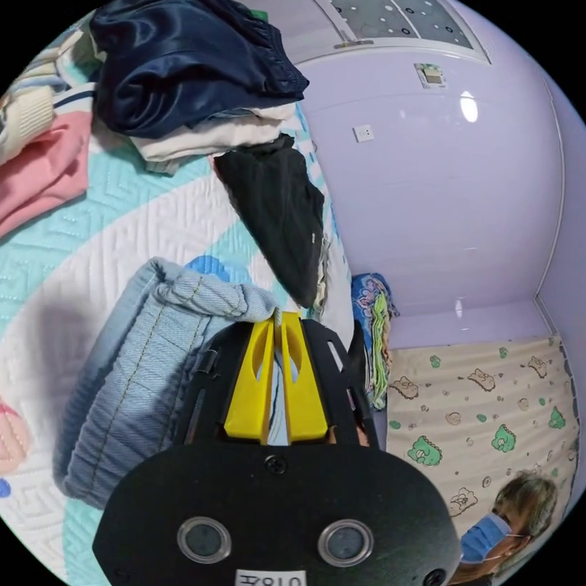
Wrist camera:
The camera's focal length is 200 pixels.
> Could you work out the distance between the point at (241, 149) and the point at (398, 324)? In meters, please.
1.926 m
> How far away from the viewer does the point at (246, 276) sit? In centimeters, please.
It's roughly 28.2 cm from the lens.
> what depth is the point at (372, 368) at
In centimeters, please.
108.1 cm, roughly.
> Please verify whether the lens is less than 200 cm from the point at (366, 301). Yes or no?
yes
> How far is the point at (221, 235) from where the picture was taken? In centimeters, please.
I'd estimate 23.4 cm.
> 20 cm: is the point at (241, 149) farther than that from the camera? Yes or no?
yes
